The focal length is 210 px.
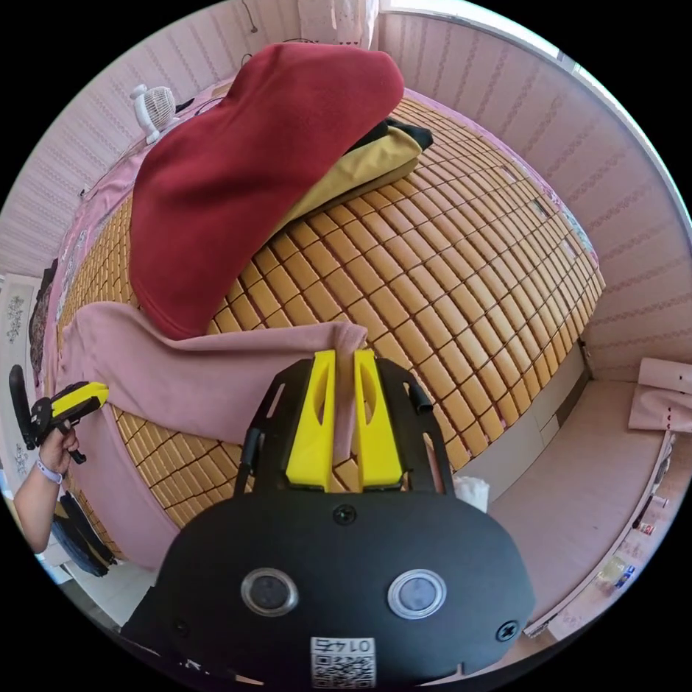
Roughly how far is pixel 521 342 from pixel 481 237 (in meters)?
0.122

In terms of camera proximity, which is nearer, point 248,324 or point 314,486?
point 314,486

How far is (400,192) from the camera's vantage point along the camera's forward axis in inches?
7.59

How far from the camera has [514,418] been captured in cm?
16.0

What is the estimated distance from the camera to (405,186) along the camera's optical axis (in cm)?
19.4

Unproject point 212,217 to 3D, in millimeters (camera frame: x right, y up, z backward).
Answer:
(-104, 101, -123)

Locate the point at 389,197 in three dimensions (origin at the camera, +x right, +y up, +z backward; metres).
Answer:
(0.048, 0.164, -0.192)

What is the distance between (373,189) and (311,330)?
0.587 ft

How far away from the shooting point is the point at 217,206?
12.0 centimetres

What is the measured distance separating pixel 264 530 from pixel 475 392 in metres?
0.189

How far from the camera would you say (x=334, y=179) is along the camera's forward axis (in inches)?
5.89

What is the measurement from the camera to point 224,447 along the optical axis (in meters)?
0.173

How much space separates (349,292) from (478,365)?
0.137m

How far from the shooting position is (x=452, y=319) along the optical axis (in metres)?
0.173

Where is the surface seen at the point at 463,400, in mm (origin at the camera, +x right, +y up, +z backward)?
(106, -49, -164)

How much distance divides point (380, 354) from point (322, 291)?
7.6 cm

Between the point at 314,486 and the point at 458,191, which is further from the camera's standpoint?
the point at 458,191

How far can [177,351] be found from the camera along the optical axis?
175mm

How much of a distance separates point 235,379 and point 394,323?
0.498 ft

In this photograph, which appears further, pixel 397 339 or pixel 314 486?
pixel 397 339

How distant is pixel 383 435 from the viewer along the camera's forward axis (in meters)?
0.069
